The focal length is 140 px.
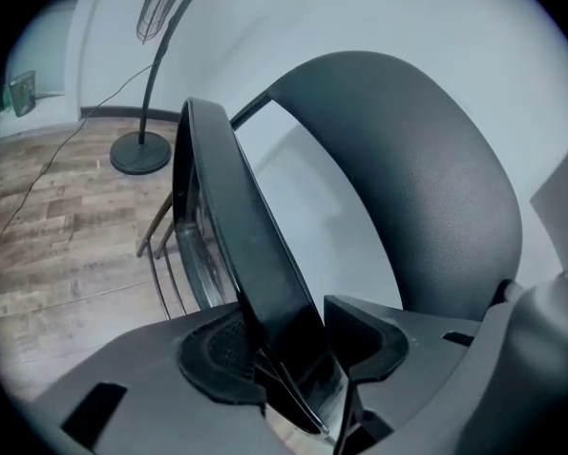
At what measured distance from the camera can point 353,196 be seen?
24.6 cm

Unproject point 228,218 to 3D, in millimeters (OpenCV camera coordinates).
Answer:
(-33, -5, 83)

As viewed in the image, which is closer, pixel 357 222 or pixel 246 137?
pixel 357 222

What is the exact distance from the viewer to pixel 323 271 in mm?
306

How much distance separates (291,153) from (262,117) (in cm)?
18.0

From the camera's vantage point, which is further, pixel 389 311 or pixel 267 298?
pixel 267 298

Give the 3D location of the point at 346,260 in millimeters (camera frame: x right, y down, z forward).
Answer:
(123, 66, 269)

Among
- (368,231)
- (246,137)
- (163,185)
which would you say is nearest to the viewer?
(368,231)

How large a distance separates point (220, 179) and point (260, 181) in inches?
13.13

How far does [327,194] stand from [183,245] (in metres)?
0.335

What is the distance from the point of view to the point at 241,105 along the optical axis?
43.4cm

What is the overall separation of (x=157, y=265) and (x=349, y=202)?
792mm

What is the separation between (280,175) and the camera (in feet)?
1.168

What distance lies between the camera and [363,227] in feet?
0.791

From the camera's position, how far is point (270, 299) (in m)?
0.077

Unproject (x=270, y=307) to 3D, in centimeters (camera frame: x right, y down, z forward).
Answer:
(-0.8, 4.5, 7.5)

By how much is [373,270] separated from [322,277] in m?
0.113

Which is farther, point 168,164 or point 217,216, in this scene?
point 168,164

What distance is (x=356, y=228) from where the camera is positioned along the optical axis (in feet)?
0.820

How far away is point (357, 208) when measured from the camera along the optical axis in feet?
0.801

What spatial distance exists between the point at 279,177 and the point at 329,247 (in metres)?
0.213

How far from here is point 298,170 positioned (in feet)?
1.050

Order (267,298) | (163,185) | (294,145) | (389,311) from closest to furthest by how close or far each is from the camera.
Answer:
(389,311) → (267,298) → (294,145) → (163,185)
